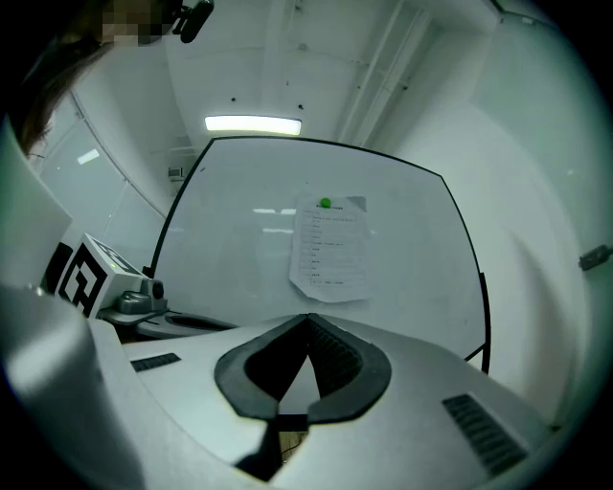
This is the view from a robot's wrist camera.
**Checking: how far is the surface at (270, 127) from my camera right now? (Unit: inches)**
56.4 in.

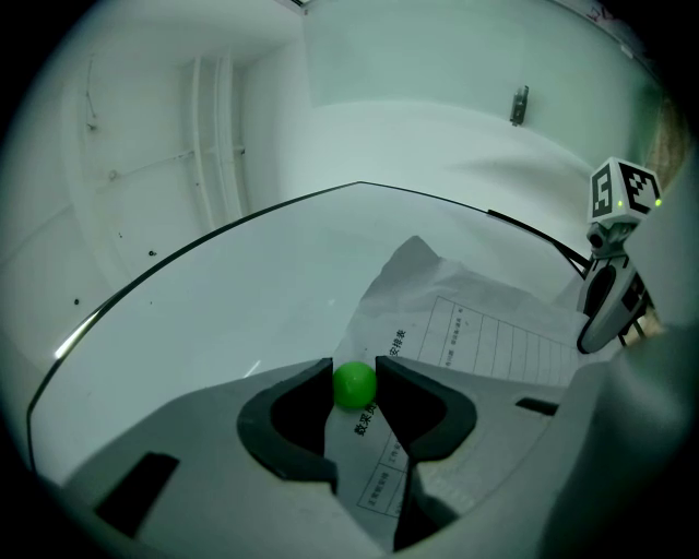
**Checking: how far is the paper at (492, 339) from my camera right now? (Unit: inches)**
4.6 in.

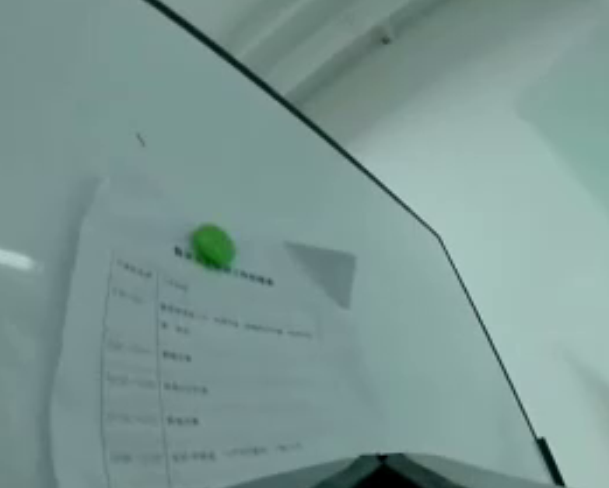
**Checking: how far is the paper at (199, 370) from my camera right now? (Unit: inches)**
7.0 in.

